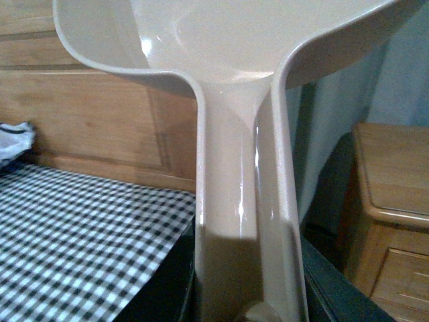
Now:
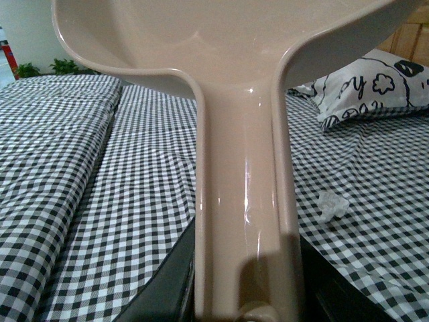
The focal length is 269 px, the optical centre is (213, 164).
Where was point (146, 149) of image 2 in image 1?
hidden
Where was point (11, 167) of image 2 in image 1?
out of view
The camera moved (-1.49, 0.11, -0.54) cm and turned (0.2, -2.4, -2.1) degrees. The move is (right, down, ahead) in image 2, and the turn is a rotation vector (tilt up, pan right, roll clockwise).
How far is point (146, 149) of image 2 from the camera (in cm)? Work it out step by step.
Same point in image 1: hidden, so can't triangulate
Depth ≈ 78.8 cm
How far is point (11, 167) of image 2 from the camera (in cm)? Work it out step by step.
Same point in image 1: out of view, so can't triangulate
Depth ≈ 54.5 cm
